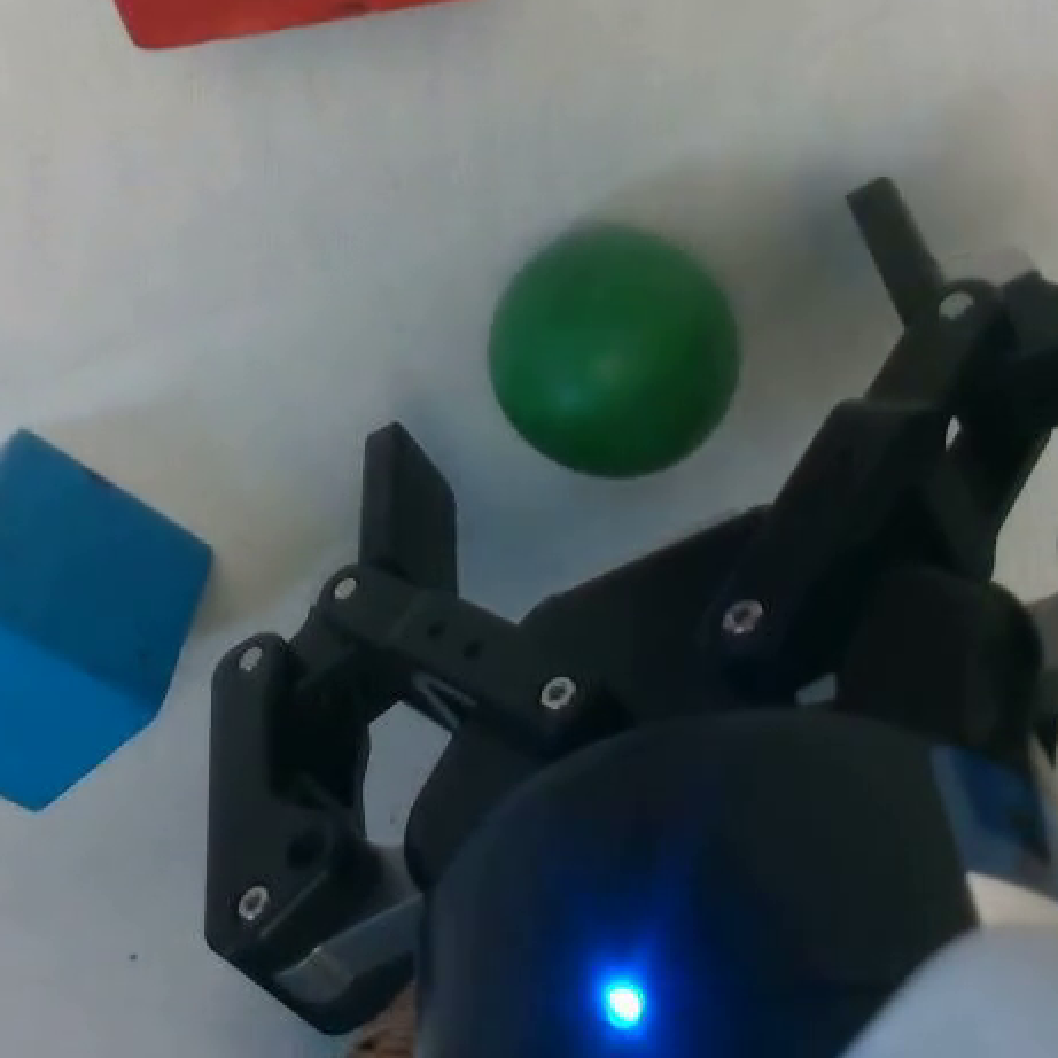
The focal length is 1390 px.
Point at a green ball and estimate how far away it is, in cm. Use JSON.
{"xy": [613, 340], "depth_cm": 22.3}
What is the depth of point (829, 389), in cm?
27.2
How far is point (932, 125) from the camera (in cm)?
23.5
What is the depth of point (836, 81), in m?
0.231
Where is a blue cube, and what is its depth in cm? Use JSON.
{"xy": [21, 643], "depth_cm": 26.6}
